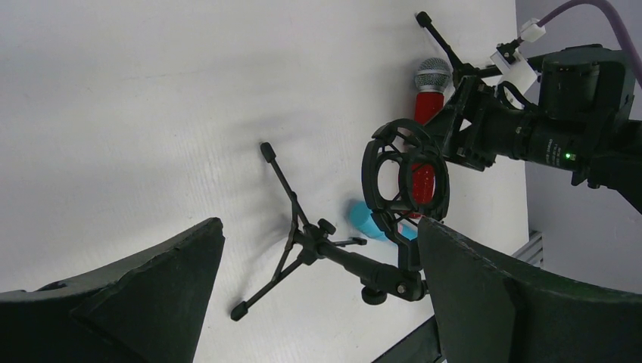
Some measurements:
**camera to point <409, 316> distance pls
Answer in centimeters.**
53.4

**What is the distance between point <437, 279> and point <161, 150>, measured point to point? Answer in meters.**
0.284

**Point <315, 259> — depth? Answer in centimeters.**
34.1

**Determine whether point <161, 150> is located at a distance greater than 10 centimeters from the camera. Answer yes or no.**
Yes

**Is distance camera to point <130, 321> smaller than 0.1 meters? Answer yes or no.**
Yes

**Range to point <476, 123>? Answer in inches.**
15.3

